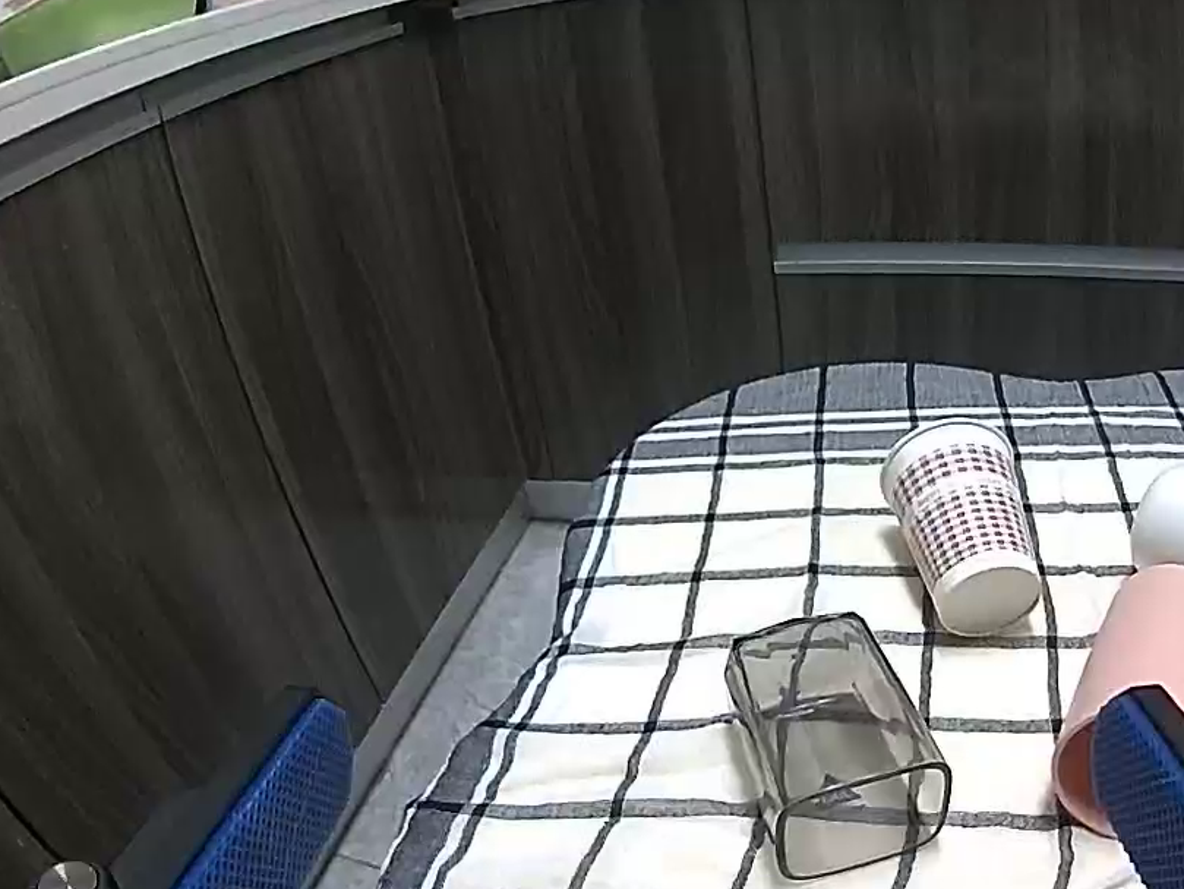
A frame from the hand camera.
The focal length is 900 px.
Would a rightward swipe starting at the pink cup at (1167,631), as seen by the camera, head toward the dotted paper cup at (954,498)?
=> no
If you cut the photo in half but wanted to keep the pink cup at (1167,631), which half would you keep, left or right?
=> right
